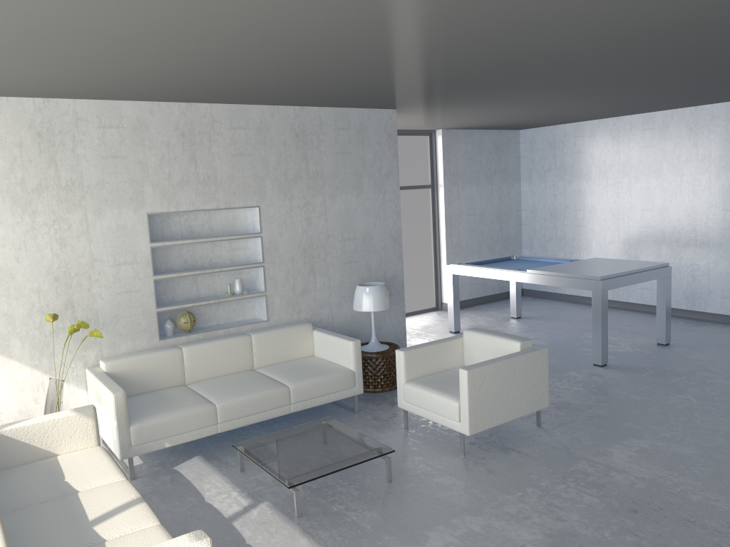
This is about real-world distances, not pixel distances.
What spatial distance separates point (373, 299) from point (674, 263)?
14.2 ft

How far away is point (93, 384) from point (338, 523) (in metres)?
2.10

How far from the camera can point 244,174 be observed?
519 centimetres

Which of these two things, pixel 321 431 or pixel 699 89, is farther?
pixel 699 89

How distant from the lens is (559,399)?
5.09 m

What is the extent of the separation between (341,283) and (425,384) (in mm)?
1662

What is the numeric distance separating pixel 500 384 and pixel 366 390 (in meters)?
1.62

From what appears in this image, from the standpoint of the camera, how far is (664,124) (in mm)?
7567

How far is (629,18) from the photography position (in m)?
2.96

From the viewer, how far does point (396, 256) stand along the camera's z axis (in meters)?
6.17

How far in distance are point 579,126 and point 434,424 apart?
5.48 meters

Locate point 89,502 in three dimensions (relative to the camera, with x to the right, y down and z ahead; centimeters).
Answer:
(-130, 108, 298)

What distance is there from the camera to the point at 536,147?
9167 millimetres

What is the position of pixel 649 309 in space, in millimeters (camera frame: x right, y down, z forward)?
(3608, 456, 8010)

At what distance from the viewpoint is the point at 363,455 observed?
3787mm

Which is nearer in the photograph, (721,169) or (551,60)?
(551,60)

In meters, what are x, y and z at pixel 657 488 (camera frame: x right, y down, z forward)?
(1.66, 1.22, 3.59)

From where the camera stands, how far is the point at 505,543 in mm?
3123

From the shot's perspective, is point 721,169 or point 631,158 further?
point 631,158

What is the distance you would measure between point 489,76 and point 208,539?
3483 millimetres

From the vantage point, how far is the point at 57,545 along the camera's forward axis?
8.60 ft

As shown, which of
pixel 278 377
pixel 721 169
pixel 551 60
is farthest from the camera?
pixel 721 169

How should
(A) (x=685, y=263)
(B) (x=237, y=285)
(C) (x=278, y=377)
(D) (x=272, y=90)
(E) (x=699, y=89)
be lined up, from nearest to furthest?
(D) (x=272, y=90) → (C) (x=278, y=377) → (B) (x=237, y=285) → (E) (x=699, y=89) → (A) (x=685, y=263)
